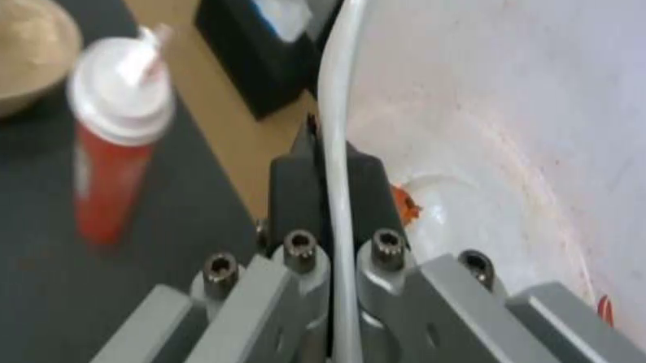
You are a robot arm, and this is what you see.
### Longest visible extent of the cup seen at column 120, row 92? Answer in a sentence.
The maximum extent of the cup seen at column 120, row 92 is roughly 17.8 cm.

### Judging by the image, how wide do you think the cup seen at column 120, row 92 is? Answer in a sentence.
Edge to edge, the cup seen at column 120, row 92 spans 7.7 cm.

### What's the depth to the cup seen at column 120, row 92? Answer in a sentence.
The cup seen at column 120, row 92 appears at a camera distance of 34.3 cm.

